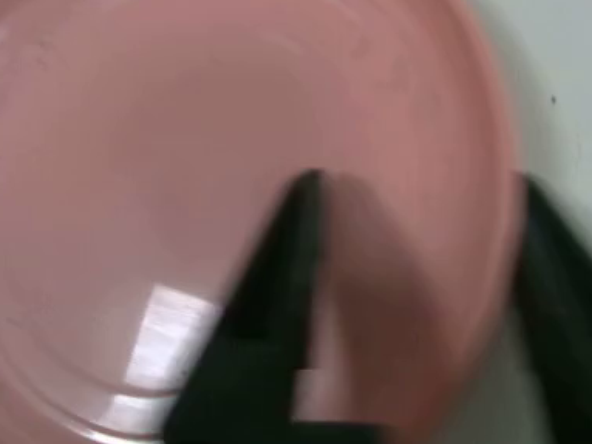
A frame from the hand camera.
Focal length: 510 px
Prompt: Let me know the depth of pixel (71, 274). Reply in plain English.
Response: The camera sees pixel (71, 274) at a depth of 0.160 m.

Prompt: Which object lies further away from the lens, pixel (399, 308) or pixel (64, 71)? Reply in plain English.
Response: Comparing pixel (399, 308) with pixel (64, 71), the object at greater depth is pixel (64, 71).

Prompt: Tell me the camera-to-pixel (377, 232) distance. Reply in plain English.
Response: The depth of pixel (377, 232) is 0.133 m.

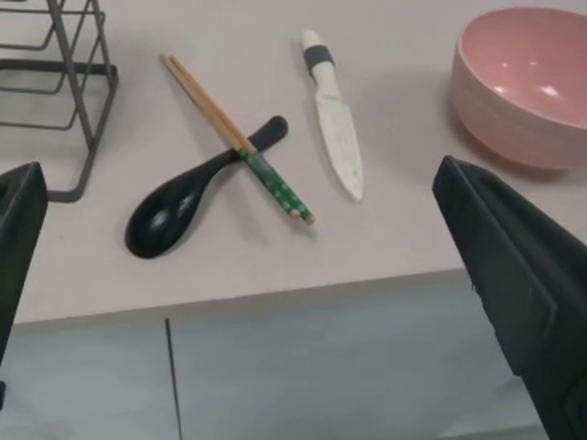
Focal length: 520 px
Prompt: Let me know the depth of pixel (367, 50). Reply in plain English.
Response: The camera sees pixel (367, 50) at a depth of 0.520 m.

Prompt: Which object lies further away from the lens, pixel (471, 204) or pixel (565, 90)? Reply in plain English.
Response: Comparing pixel (471, 204) with pixel (565, 90), the object at greater depth is pixel (565, 90).

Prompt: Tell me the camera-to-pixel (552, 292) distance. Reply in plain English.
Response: The depth of pixel (552, 292) is 0.096 m.

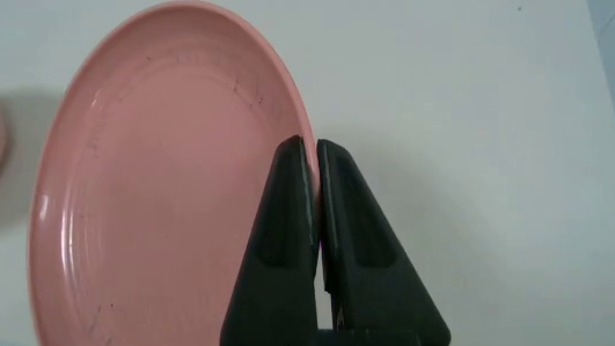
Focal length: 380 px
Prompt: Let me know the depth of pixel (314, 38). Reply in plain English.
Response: The camera sees pixel (314, 38) at a depth of 0.394 m.

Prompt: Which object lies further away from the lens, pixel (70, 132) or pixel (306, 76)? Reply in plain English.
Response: Comparing pixel (70, 132) with pixel (306, 76), the object at greater depth is pixel (306, 76).

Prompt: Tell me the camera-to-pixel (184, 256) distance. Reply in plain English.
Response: The depth of pixel (184, 256) is 0.163 m.

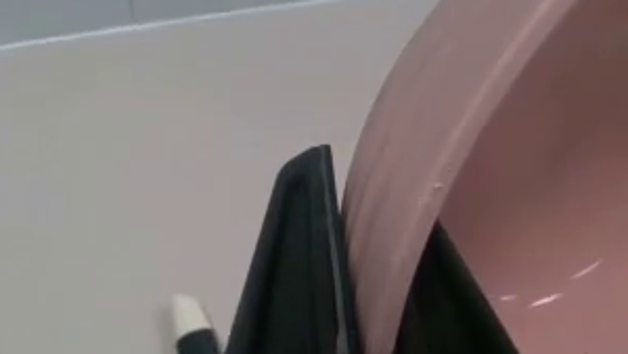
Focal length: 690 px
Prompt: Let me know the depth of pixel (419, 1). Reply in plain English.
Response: The camera sees pixel (419, 1) at a depth of 0.733 m.

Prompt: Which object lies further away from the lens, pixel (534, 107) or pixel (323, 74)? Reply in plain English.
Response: Comparing pixel (534, 107) with pixel (323, 74), the object at greater depth is pixel (323, 74).

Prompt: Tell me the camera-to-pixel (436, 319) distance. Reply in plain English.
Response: The depth of pixel (436, 319) is 0.086 m.

